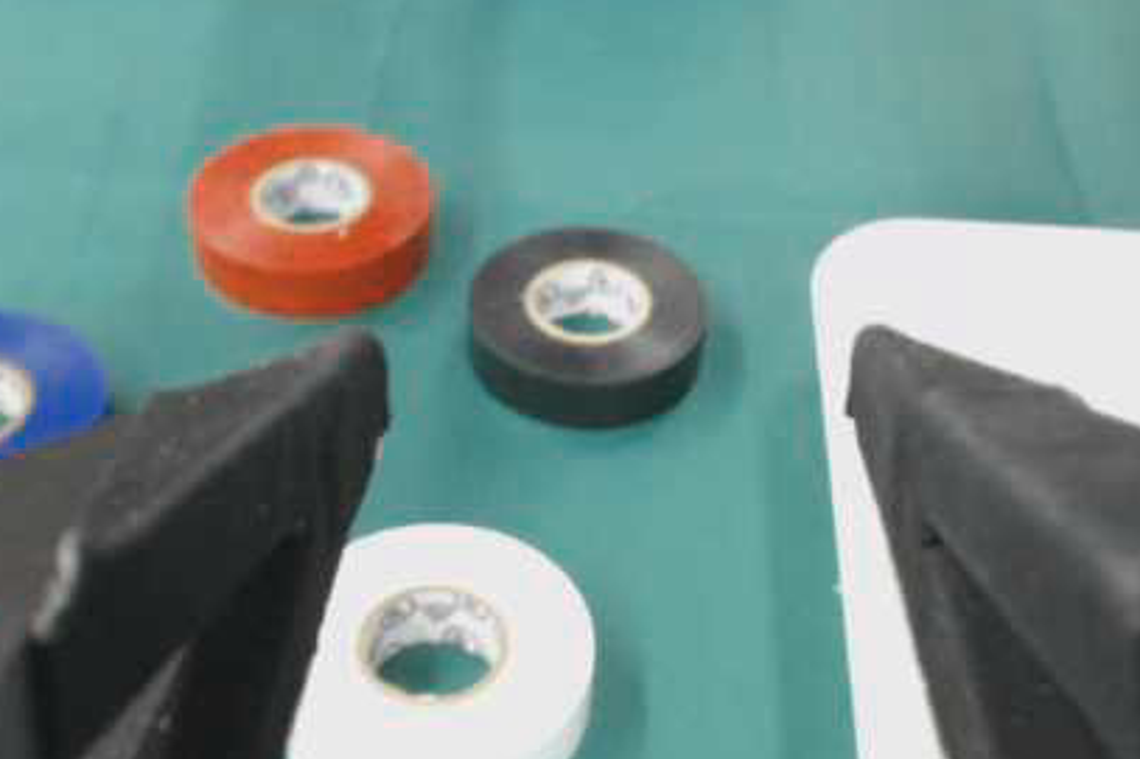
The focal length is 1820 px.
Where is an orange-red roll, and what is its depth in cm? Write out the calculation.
Position in the image: (312, 217)
Opposite edges: (189, 222), (432, 222)
Size in the image = 432 - 189 = 243 px
Real size ≈ 7.2 cm
Depth = focal length × real size / size in the image = 1820 × 7.2 / 243 = 53.9 cm
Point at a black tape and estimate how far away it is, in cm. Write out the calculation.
Position in the image: (592, 351)
Opposite edges: (471, 329), (704, 329)
Size in the image = 704 - 471 = 233 px
Real size ≈ 6.6 cm
Depth = focal length × real size / size in the image = 1820 × 6.6 / 233 = 51.6 cm
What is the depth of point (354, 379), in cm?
15.5
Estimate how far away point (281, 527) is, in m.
0.133
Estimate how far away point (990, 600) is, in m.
0.124
